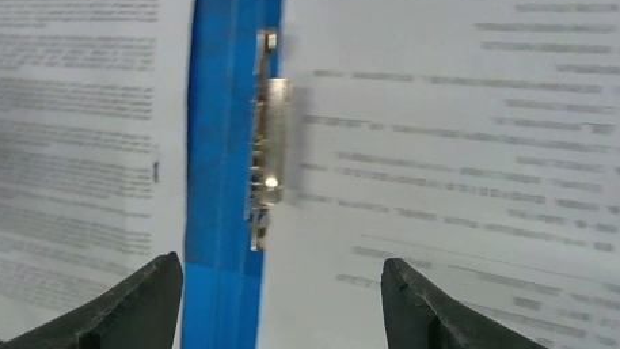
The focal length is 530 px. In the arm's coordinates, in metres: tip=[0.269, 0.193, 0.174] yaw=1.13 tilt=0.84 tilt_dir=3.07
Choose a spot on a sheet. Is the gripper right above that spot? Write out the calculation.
Sheet: pixel (73, 30)
Where the gripper would land: (397, 208)
Gap right in the picture ~ -0.224 m
Gap up in the picture ~ 0.116 m
Picture right, in the arm's axes = (cos(yaw), sin(yaw)) = (cos(1.13), sin(1.13)) = (0.427, 0.904)
Picture up, in the arm's axes = (-sin(yaw), cos(yaw)) = (-0.904, 0.427)
Move = gap right * picture right + gap up * picture up = -0.224 * (0.427, 0.904) + 0.116 * (-0.904, 0.427) = (-0.201, -0.153) m
Goal = tip + move = (0.269, 0.193) + (-0.201, -0.153) = (0.068, 0.040) m
Length of the move = sqrt((-0.201)**2 + (-0.153)**2) = 0.253 m
Lined up (within 0.02 m)? 0.253 >= 0.02, so no
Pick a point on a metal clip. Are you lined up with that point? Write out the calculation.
Metal clip: pixel (273, 91)
Where the gripper would land: (397, 208)
Gap right in the picture ~ -0.064 m
Gap up in the picture ~ 0.064 m
Picture right, in the arm's axes = (cos(yaw), sin(yaw)) = (cos(1.13), sin(1.13)) = (0.427, 0.904)
Picture up, in the arm's axes = (-sin(yaw), cos(yaw)) = (-0.904, 0.427)
Move = gap right * picture right + gap up * picture up = -0.064 * (0.427, 0.904) + 0.064 * (-0.904, 0.427) = (-0.085, -0.031) m
Goal = tip + move = (0.269, 0.193) + (-0.085, -0.031) = (0.184, 0.162) m
Length of the move = sqrt((-0.085)**2 + (-0.031)**2) = 0.090 m
Lined up (within 0.02 m)? 0.090 >= 0.02, so no
